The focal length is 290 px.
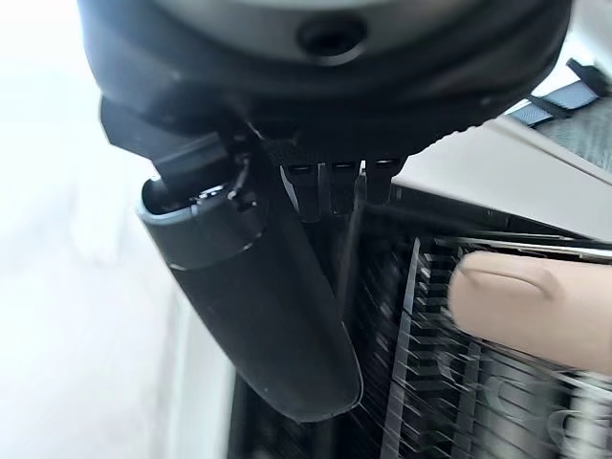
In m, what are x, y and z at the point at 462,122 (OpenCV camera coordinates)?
(0.030, -0.022, 0.055)

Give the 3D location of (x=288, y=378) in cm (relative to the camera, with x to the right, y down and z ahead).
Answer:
(-0.4, 3.7, 7.6)

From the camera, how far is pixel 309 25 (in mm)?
38

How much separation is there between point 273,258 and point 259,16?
41 millimetres

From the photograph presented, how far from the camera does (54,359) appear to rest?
0.21 metres

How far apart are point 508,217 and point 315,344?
14.82 inches

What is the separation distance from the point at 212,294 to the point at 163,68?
41 millimetres

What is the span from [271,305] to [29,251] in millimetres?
239

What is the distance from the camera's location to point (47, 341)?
0.21 metres

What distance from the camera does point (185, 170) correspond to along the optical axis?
5.5 centimetres

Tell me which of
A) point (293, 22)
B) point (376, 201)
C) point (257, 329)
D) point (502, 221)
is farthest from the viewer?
point (502, 221)

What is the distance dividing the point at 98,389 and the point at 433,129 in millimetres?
276

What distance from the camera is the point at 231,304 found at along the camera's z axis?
6.3 centimetres

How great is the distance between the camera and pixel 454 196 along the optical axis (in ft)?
1.07

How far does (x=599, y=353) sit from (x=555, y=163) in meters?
0.30

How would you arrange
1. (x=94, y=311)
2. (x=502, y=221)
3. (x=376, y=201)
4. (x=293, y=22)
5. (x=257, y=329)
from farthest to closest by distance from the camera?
(x=502, y=221) → (x=94, y=311) → (x=376, y=201) → (x=257, y=329) → (x=293, y=22)

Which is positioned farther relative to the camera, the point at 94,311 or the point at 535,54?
the point at 94,311

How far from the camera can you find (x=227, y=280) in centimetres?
6.0

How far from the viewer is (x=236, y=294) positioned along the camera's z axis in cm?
6.2

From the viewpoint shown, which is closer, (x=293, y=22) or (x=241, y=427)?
(x=293, y=22)

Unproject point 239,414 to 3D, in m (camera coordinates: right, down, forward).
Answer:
(-0.051, 0.136, 0.225)

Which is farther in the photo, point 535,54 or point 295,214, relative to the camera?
point 295,214

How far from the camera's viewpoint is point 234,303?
6.3 cm
